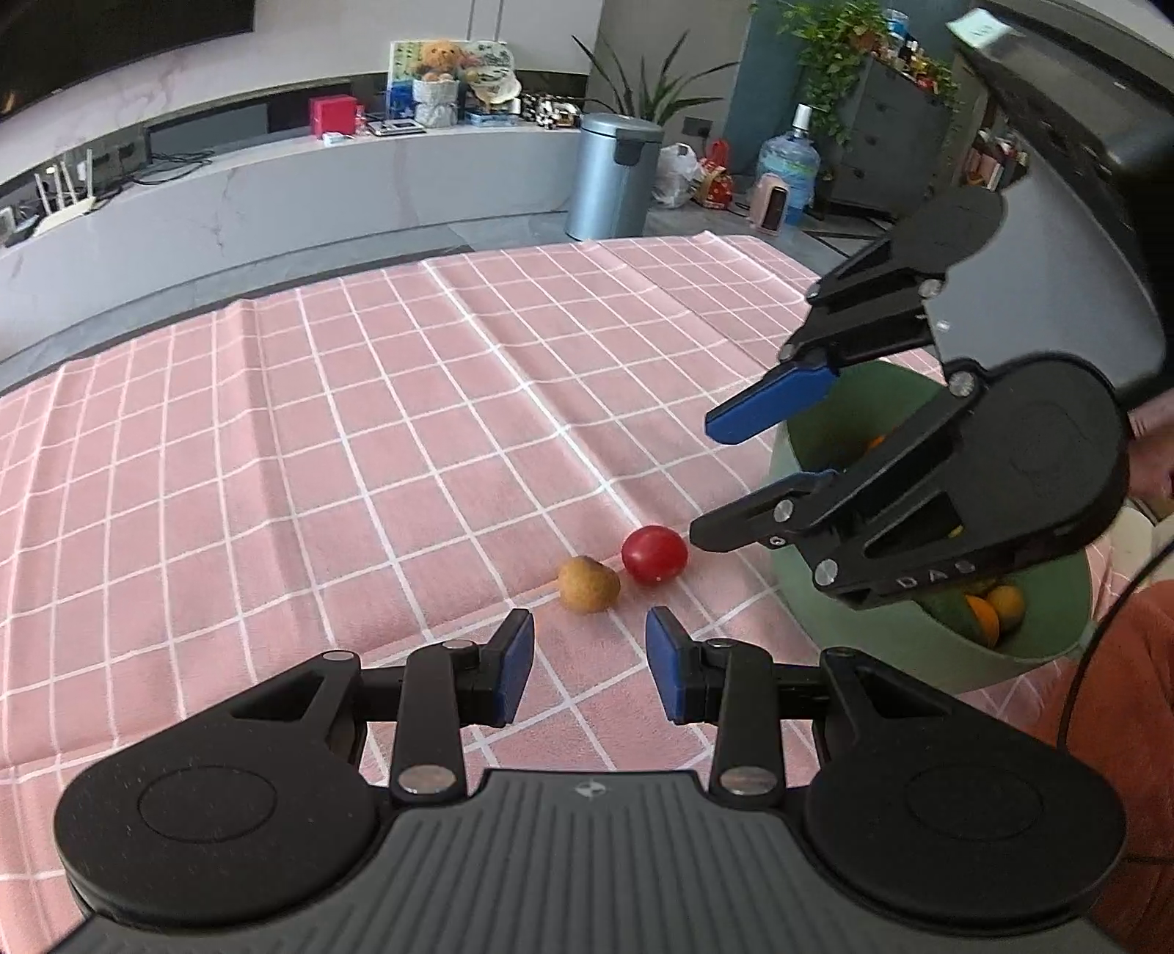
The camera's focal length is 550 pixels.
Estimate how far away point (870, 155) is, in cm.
216.9
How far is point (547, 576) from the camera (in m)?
0.244
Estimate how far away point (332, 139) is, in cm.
117.9
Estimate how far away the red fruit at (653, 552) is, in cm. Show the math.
Physical size ≈ 2.6 cm
Edge pixels: (641, 528), (667, 579)
Size in pixels = √((667 - 641)² + (579 - 528)²) = 57 px
Distance from the camera = focal length · physical size / size in pixels = 550 · 2.6 / 57 = 25.1 cm
